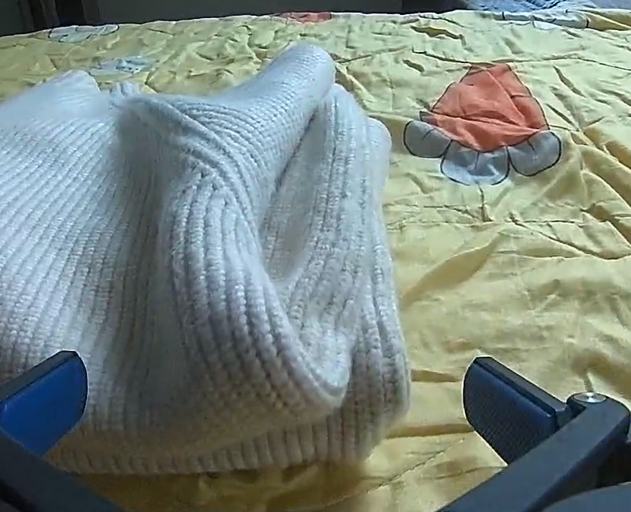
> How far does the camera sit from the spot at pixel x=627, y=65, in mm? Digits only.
495
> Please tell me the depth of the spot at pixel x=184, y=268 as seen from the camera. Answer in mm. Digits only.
153
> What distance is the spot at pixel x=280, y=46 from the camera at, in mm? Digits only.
560
